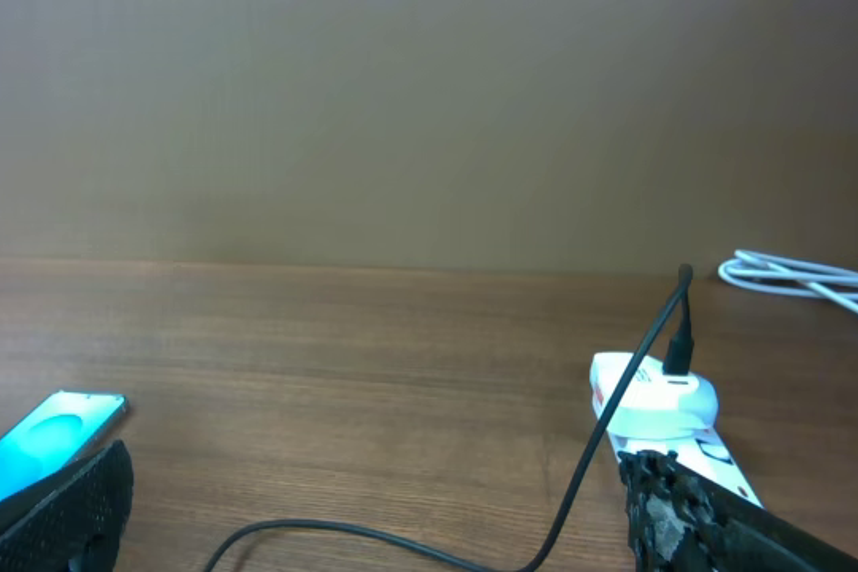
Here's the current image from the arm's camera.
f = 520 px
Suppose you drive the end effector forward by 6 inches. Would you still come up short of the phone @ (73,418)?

Yes.

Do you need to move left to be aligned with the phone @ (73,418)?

Yes.

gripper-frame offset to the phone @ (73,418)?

Left by 9.2 inches, down by 7.2 inches, forward by 9.3 inches.

